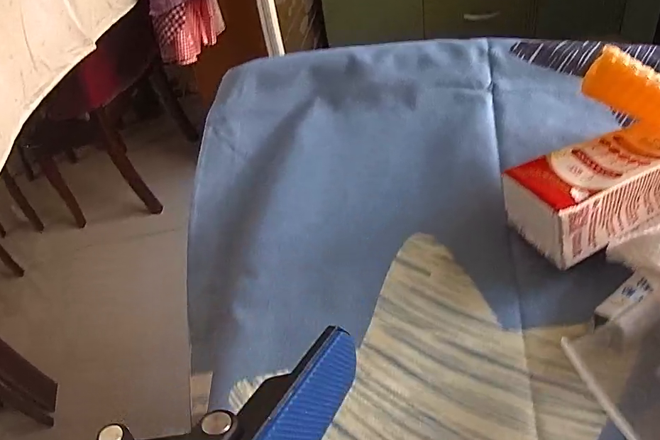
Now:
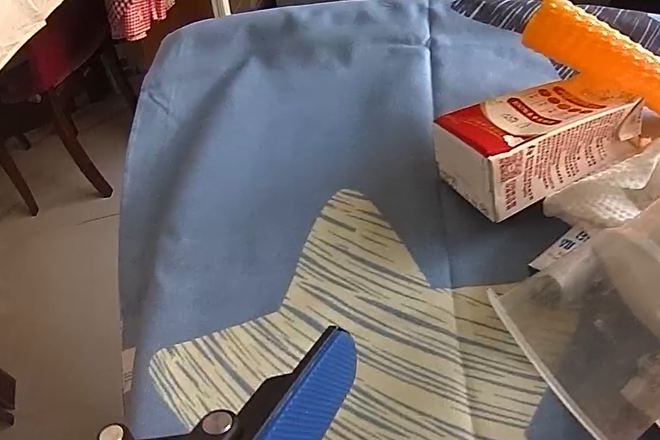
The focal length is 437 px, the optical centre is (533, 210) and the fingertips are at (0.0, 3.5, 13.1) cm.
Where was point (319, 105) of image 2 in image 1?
[387, 149]
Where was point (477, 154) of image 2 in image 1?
[547, 208]
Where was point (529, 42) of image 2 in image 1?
[590, 92]
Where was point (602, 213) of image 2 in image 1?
out of view
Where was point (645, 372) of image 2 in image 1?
out of view
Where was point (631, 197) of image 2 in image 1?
out of view
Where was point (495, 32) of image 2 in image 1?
[553, 76]
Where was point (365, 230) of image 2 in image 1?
[439, 274]
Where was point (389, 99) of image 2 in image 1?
[456, 144]
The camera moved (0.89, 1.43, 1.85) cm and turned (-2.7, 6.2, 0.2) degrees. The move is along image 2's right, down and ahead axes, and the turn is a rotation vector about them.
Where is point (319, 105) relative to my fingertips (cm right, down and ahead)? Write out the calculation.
In image 1: (387, 149)
Lens distortion: too large to triangulate
Depth by eye ~ 25.9 cm
Right of the camera ~ -14.2 cm
Down from the camera ~ -7.0 cm
Offset = (right, down, depth) - fingertips = (-14.2, -7.0, 25.9) - (0.0, 3.5, 13.1) = (-14.2, -10.5, 12.8) cm
Between the fingers? no
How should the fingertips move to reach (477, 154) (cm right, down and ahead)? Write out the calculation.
In image 1: (547, 208)
Lens distortion: small
Corrected for the turn = (547, 208) rotated by (2.7, -6.2, -0.2) degrees = (500, 187)
Disparity in y = 187 - 154 = 33 px
Pixels from centre = 187 - 210 = -23 px
Depth = (focal length * move down - pixels from centre * move ahead) / disparity = (437 * 1.43 - (-23) * 1.85) / 33 = (624.91 - (-42.55)) / 33 = 667.46 / 33 = 20.2 cm
Right of the camera = (x - centre x) * depth / focal length = (477 - 533) * 20.2 / 437 = -2.6 cm
Down from the camera = (y - centre y) * depth / focal length = (154 - 210) * 20.2 / 437 = -2.6 cm
Offset = (right, down, depth) - fingertips = (-2.6, -2.6, 20.2) - (0.0, 3.5, 13.1) = (-2.6, -6.1, 7.1) cm
Between the fingers? no
